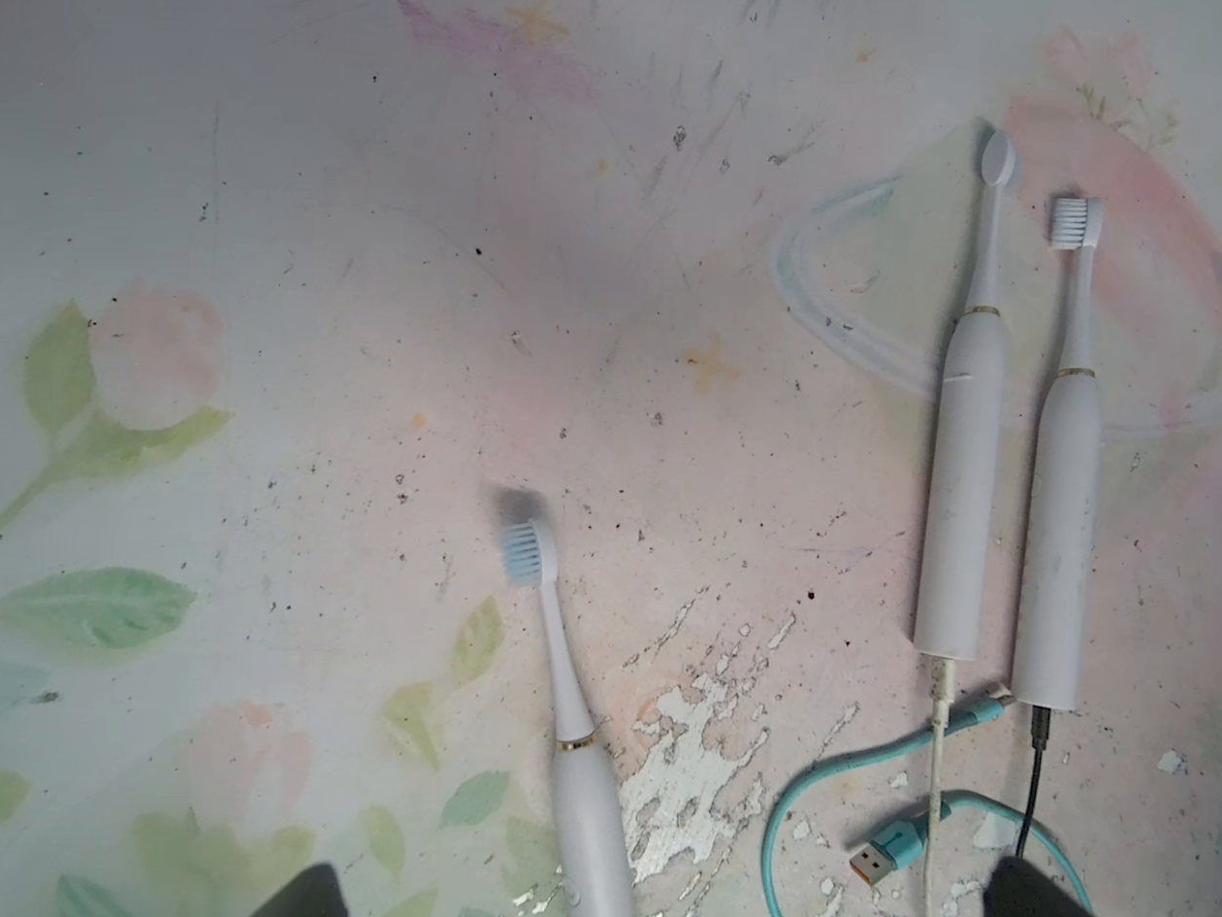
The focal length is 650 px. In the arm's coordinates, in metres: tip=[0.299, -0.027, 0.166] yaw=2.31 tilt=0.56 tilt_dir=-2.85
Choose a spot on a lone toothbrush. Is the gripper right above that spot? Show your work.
Lone toothbrush: at (585, 784)
Where the gripper would land: (559, 663)
Error right in the picture ≈ 0.009 m
Error up in the picture ≈ -0.039 m
Picture right, in the arm's axes = (cos(yaw), sin(yaw)) = (cos(2.31), sin(2.31)) = (-0.674, 0.739)
Picture up, in the arm's axes = (-sin(yaw), cos(yaw)) = (-0.739, -0.674)
Move = error right · picture right + error up · picture up = 0.009 · (-0.674, 0.739) + (-0.039) · (-0.739, -0.674) = (0.023, 0.033) m
Target = tip + move = (0.299, -0.027) + (0.023, 0.033) = (0.322, 0.006) m
Distance to move = √(0.023² + 0.033²) = 0.040 m
Lined up (within 0.02 m)? 0.040 ≥ 0.02, so no
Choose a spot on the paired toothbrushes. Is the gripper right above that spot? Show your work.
Paired toothbrushes: at (963, 482)
Where the gripper would land: (559, 663)
Error right in the picture ≈ 0.163 m
Error up in the picture ≈ 0.061 m
Picture right, in the arm's axes = (cos(yaw), sin(yaw)) = (cos(2.31), sin(2.31)) = (-0.674, 0.739)
Picture up, in the arm's axes = (-sin(yaw), cos(yaw)) = (-0.739, -0.674)
Move = error right · picture right + error up · picture up = 0.163 · (-0.674, 0.739) + 0.061 · (-0.739, -0.674) = (-0.155, 0.079) m
Target = tip + move = (0.299, -0.027) + (-0.155, 0.079) = (0.144, 0.052) m
Distance to move = √((-0.155)² + 0.079²) = 0.174 m
Lined up (within 0.02 m)? 0.174 ≥ 0.02, so no
